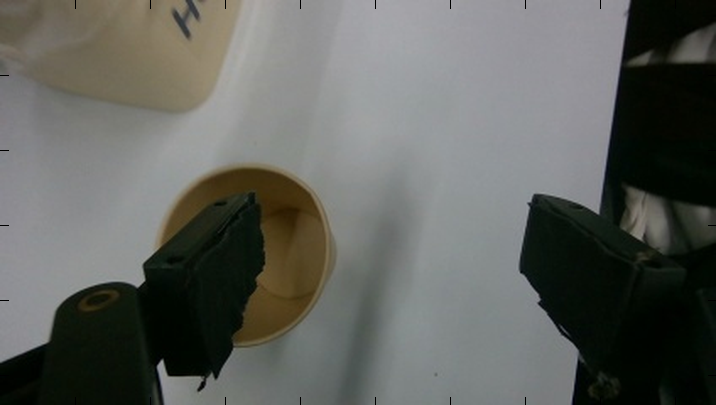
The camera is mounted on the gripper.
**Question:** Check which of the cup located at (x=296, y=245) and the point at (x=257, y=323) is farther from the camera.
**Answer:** the cup located at (x=296, y=245)

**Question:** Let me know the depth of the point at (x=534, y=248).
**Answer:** 94 mm

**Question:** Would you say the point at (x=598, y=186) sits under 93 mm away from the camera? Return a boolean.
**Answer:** false

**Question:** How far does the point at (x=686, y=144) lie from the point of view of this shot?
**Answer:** 209 mm

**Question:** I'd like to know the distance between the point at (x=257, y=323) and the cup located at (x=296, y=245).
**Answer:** 67 mm

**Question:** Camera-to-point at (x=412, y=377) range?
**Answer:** 210 mm

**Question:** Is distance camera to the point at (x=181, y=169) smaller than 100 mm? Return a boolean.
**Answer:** false

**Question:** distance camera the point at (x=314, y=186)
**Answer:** 231 mm

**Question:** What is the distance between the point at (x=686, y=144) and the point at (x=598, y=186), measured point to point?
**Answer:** 53 mm

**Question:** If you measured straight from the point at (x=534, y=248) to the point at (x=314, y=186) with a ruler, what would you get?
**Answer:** 156 mm

